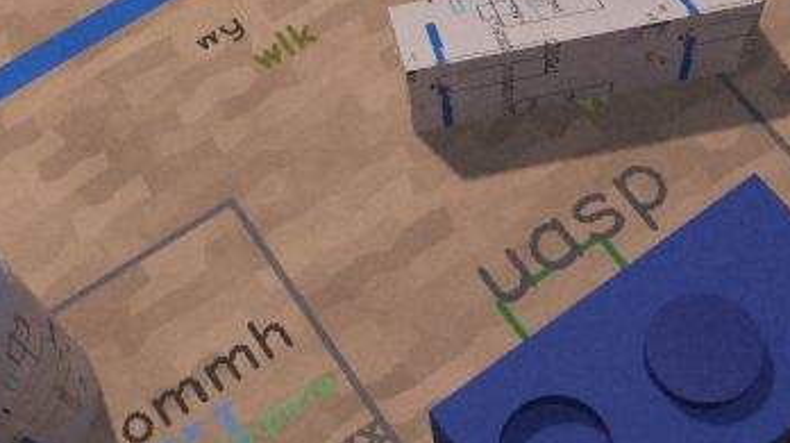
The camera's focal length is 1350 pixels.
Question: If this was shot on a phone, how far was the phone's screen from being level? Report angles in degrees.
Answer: 24

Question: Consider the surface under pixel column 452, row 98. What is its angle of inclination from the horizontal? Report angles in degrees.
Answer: 90

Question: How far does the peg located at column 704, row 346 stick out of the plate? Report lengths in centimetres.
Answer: 0.8

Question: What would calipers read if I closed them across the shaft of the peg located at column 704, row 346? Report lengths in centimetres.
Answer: 3.7

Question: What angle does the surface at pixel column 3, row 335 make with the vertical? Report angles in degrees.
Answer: 0

